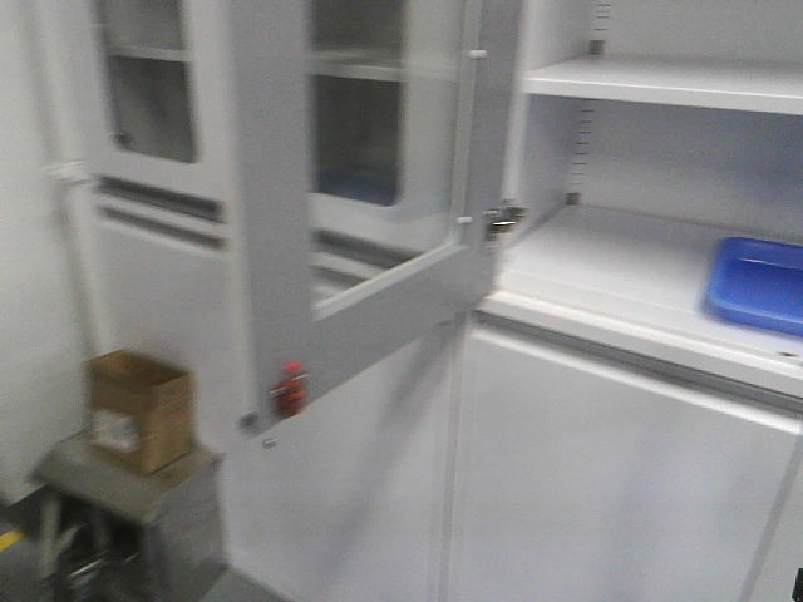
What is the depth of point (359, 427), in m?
1.16
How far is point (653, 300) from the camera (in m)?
0.86
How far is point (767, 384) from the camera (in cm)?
72.1
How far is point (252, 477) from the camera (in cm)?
144.2
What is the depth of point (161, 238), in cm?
130.4
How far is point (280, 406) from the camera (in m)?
0.60
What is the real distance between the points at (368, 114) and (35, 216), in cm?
81.2
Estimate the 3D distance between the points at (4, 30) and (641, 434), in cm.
147.2
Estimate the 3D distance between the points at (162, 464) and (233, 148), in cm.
104.3
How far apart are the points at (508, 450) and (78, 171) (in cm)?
108.6
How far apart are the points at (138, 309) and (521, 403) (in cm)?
97.3
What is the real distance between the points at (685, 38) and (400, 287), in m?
0.71
